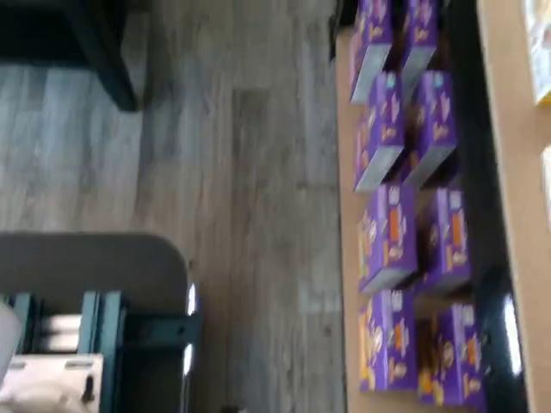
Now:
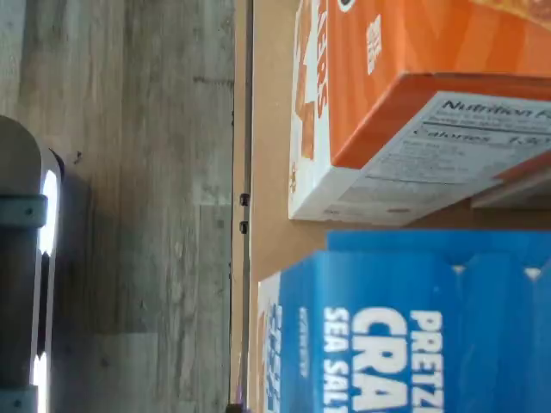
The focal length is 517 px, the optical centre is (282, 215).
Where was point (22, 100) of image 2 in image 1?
[138, 210]
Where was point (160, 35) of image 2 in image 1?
[265, 146]
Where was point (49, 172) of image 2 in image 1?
[191, 288]
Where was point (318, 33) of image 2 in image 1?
out of view
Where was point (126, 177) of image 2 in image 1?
[234, 283]
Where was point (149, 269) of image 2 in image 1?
[258, 380]
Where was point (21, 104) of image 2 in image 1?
[137, 216]
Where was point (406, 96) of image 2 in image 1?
out of view
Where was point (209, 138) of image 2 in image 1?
[314, 243]
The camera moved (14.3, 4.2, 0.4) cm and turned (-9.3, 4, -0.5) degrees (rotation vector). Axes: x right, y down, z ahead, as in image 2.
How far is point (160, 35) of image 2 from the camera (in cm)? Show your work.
Same point in image 1: (265, 146)
Lens distortion: small
Corrected for the turn = (265, 146) rotated by (9.3, -4, 0.5) degrees = (228, 57)
Disparity in x = 228 - 160 = 68 px
Pixels from centre = 228 - 282 = -54 px
Depth = (focal length · move right - pixels from centre · move ahead) / disparity = (517 · 14.3 - (-54) · 0.4) / 68 = (7393.1 - (-21.6)) / 68 = 7414.7 / 68 = 109.0 cm
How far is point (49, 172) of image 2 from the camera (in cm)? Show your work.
Same point in image 1: (191, 288)
Lens distortion: small
Corrected for the turn = (191, 288) rotated by (9.3, -4, 0.5) degrees = (154, 203)
Disparity in x = 154 - 49 = 105 px
Pixels from centre = 154 - 282 = -128 px
Depth = (focal length · move right - pixels from centre · move ahead) / disparity = (517 · 14.3 - (-128) · 0.4) / 105 = (7393.1 - (-51.2)) / 105 = 7444.3 / 105 = 70.9 cm
